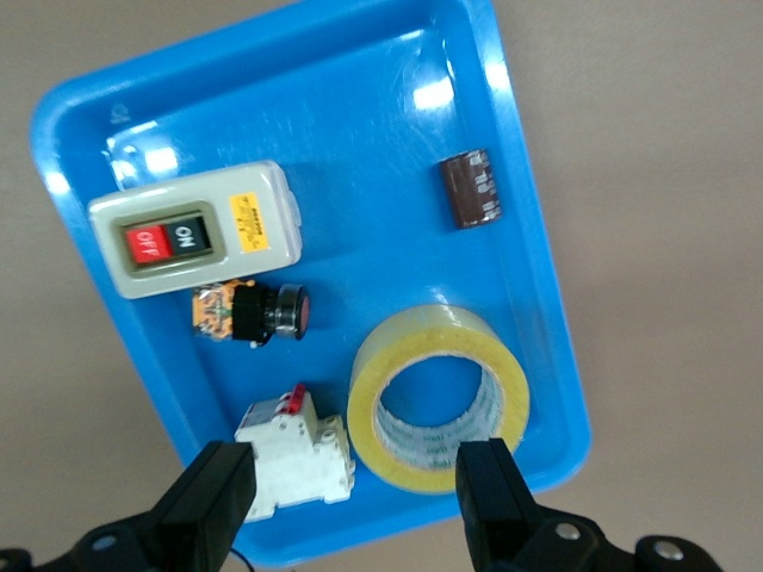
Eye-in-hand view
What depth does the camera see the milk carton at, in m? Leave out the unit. not in view
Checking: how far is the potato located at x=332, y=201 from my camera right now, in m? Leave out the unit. not in the image
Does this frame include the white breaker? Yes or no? yes
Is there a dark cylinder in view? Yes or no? yes
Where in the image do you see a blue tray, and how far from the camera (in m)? x=525, y=180, 0.265 meters
